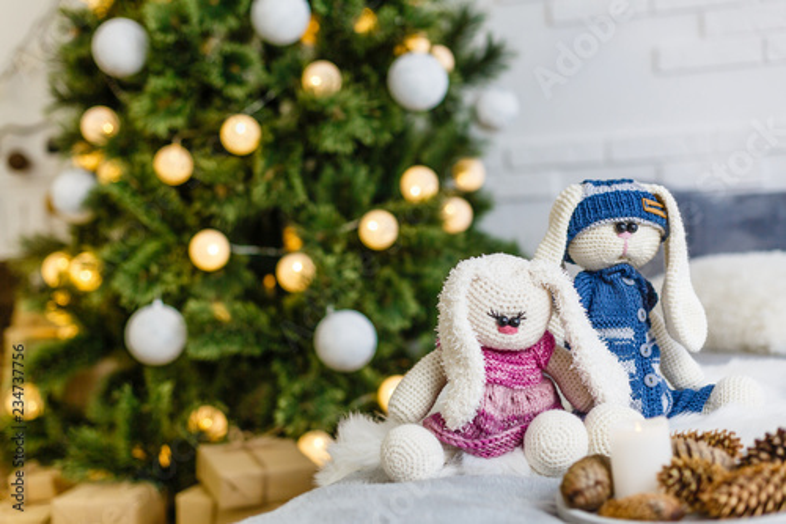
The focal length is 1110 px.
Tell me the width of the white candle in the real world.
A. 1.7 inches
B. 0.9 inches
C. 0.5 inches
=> A
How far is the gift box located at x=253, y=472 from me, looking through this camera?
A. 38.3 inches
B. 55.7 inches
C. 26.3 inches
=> B
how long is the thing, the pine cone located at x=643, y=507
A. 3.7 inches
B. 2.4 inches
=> B
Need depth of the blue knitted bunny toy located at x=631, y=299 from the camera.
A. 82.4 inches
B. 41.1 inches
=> B
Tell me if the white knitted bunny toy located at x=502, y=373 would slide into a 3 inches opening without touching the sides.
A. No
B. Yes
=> A
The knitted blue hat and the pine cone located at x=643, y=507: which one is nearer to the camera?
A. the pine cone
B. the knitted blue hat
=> A
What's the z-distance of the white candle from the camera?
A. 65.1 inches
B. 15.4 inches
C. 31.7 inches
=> C
